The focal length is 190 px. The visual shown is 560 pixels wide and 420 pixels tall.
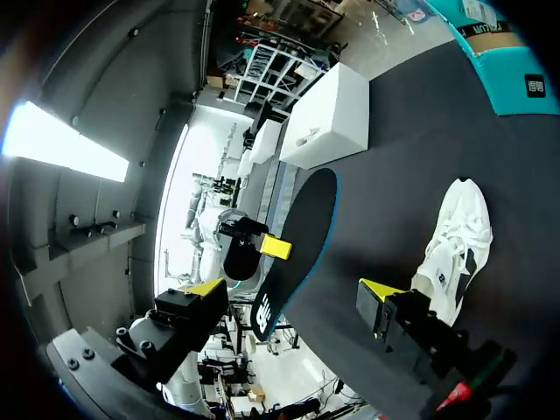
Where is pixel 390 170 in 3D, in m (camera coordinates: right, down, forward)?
(0.244, -0.112, 0.404)

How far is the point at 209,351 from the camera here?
3998mm

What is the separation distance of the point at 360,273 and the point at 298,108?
27.99 inches

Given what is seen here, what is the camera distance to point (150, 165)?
3464mm

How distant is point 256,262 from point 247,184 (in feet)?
6.92

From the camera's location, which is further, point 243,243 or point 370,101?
point 370,101

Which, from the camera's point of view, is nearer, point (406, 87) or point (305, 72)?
point (406, 87)

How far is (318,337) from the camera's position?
49.9cm

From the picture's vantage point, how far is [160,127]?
3.45 m

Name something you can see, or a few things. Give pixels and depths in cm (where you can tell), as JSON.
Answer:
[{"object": "insole", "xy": [301, 235], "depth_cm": 22.6}, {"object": "shoe", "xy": [454, 245]}]

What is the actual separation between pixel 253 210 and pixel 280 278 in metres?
1.47

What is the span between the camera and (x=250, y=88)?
3789 millimetres

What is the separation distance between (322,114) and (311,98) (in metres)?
0.13

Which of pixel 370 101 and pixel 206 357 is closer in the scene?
pixel 370 101

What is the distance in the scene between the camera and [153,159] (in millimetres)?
3486

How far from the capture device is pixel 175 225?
3.98 metres

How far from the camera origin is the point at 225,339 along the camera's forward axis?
412.3 centimetres

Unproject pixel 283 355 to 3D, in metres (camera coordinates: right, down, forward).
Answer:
(-0.143, 2.007, 2.060)
